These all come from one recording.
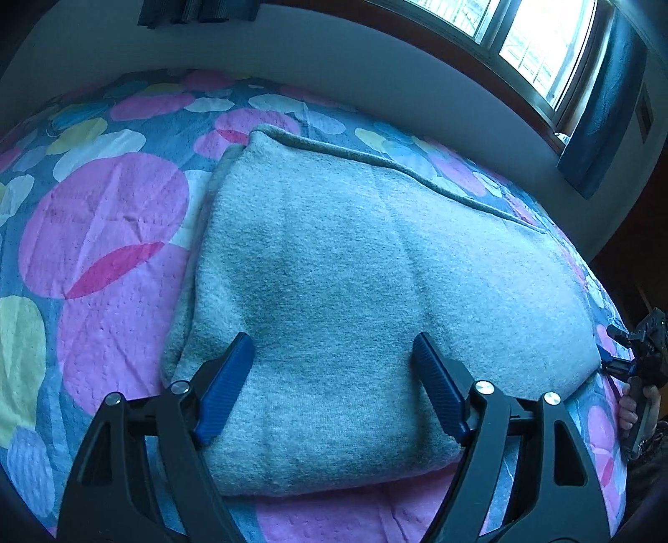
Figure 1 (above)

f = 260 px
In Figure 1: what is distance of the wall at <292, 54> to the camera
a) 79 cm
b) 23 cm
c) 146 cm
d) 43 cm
d) 43 cm
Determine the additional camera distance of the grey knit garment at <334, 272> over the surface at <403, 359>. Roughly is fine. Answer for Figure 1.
2 cm
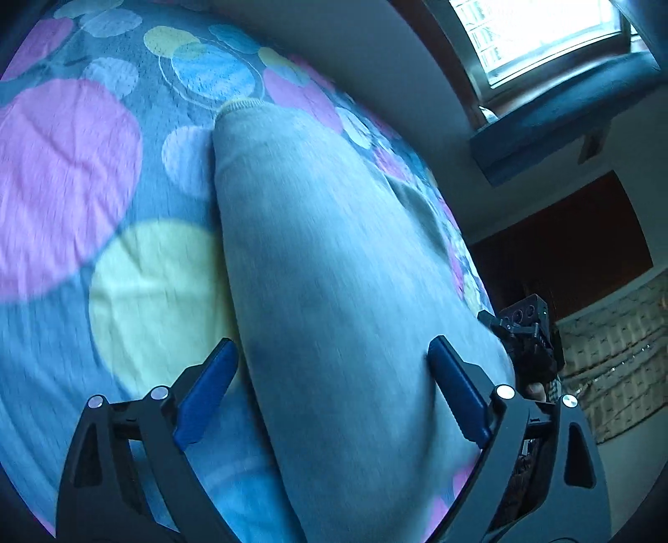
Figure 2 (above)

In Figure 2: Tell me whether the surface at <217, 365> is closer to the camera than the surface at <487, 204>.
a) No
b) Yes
b) Yes
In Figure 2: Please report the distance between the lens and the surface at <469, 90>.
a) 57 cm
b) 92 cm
a) 57 cm
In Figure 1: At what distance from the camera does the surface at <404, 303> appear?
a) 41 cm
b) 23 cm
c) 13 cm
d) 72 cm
c) 13 cm
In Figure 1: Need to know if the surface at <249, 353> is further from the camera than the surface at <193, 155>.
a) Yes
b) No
b) No
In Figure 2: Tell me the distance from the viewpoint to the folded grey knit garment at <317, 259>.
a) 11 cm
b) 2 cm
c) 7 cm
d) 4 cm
a) 11 cm
